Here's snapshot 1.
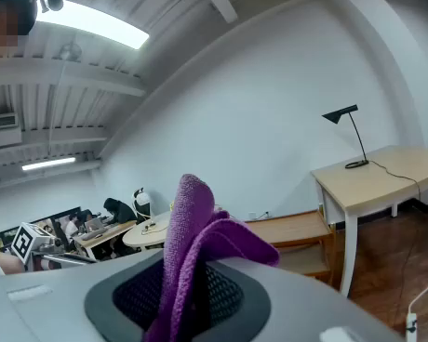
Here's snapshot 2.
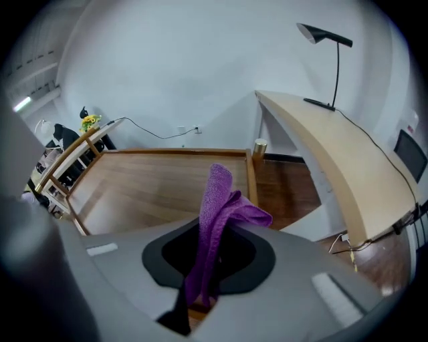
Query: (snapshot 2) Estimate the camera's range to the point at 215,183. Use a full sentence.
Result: From where the picture was taken, the point at 215,183 is about 0.10 m away.
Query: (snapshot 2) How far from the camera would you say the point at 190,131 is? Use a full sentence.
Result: The camera is separated from the point at 190,131 by 1.04 m.
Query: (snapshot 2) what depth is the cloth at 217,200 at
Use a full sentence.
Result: Looking through the camera, the cloth at 217,200 is about 0.10 m away.
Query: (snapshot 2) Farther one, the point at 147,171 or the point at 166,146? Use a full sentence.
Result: Looking at the point at 147,171 and the point at 166,146, the one further back is the point at 166,146.
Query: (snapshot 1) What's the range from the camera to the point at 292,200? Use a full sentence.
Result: The range from the camera to the point at 292,200 is 1.43 m.
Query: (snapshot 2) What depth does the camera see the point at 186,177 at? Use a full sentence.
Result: The photo places the point at 186,177 at a depth of 0.20 m.
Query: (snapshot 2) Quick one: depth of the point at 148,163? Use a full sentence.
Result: The camera's distance to the point at 148,163 comes out to 0.22 m.
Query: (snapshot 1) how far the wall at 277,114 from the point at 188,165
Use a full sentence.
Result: The direct distance between the wall at 277,114 and the point at 188,165 works out to 1.30 m.
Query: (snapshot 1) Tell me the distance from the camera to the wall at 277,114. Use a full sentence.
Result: By my estimate, the wall at 277,114 is 1.39 m from the camera.
